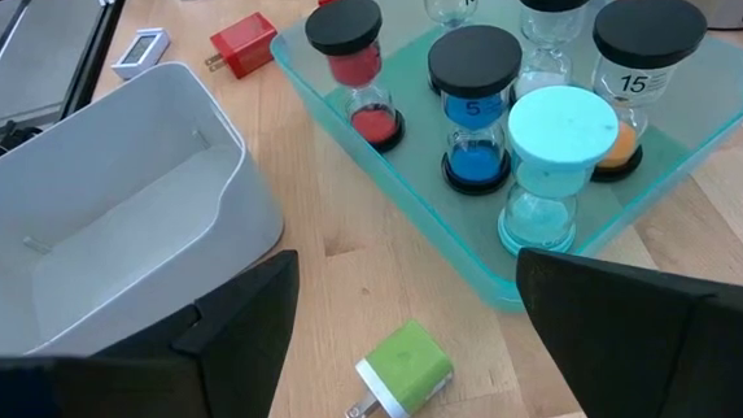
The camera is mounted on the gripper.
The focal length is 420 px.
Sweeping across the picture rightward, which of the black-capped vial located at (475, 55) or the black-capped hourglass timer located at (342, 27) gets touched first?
the black-capped hourglass timer
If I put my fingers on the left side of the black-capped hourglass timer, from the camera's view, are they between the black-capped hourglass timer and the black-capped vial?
no
